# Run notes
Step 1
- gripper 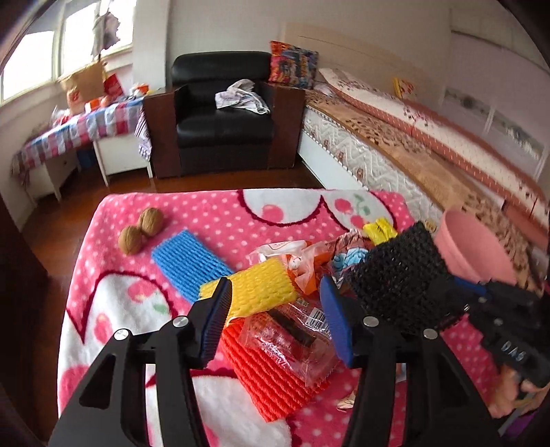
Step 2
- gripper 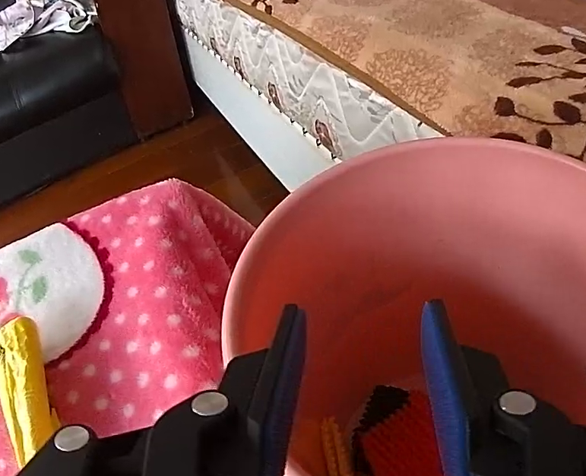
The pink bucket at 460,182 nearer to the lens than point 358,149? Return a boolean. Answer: true
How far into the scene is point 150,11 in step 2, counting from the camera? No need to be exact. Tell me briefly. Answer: That's 106cm.
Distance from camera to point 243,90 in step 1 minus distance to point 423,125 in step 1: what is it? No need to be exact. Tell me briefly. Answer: Point 243,90 in step 1 sits 48cm further back.
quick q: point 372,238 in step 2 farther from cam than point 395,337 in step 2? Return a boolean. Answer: false
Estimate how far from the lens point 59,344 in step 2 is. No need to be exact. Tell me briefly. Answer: About 24cm.
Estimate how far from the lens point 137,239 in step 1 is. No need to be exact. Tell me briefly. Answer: That's 21cm.
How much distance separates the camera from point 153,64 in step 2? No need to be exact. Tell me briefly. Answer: The depth is 116cm.
